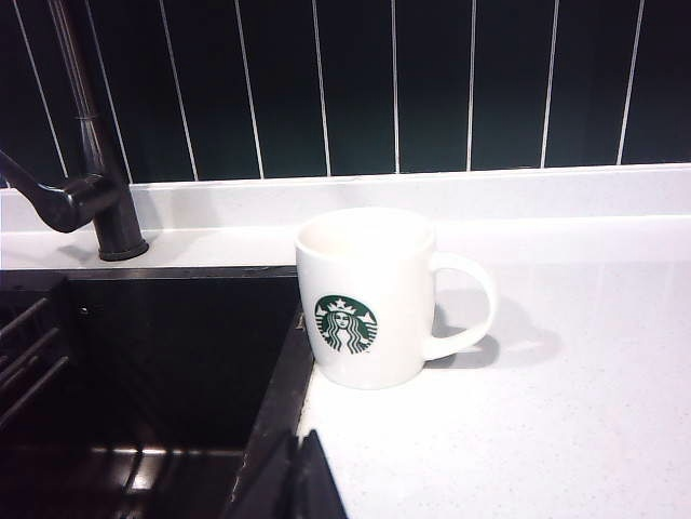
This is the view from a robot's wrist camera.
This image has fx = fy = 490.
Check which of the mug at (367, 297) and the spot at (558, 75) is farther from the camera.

The spot at (558, 75) is further away.

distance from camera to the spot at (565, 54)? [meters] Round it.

0.48 m or so.

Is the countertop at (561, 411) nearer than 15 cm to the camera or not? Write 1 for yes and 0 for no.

0

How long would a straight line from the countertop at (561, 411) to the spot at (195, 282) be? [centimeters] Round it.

~32 cm

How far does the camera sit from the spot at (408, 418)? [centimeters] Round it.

Looks like 28 cm.

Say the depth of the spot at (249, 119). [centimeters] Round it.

54 cm or so.

